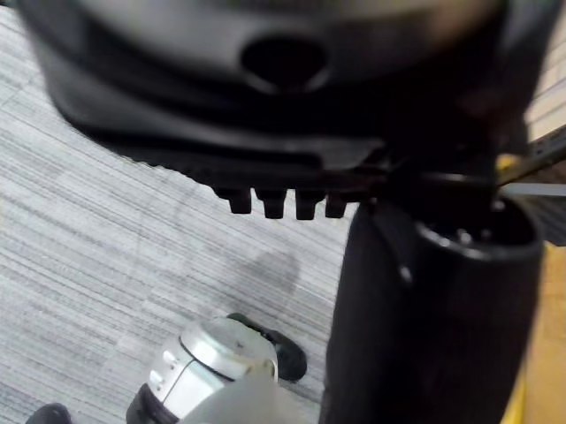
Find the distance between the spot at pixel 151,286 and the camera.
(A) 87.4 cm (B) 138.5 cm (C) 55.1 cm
C
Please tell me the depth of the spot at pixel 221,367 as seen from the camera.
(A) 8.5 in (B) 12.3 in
A
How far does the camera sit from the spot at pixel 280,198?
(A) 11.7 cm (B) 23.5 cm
A
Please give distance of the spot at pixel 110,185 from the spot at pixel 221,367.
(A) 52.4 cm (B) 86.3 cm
A
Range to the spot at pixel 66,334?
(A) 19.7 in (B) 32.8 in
A
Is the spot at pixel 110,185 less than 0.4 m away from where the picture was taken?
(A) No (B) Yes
A
